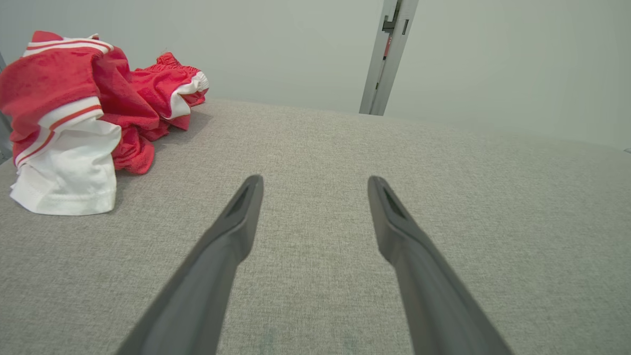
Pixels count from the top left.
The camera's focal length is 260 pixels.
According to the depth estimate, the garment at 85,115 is 18.7 cm from the camera.
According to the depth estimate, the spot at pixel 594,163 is 41.4 cm from the camera.
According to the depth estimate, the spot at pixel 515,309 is 19.2 cm from the camera.
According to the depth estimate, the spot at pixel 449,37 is 64.5 cm from the camera.
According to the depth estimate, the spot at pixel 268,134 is 33.5 cm from the camera.
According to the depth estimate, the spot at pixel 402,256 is 7.7 cm from the camera.
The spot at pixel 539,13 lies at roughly 61.9 cm from the camera.
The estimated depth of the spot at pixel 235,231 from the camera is 7.7 cm.
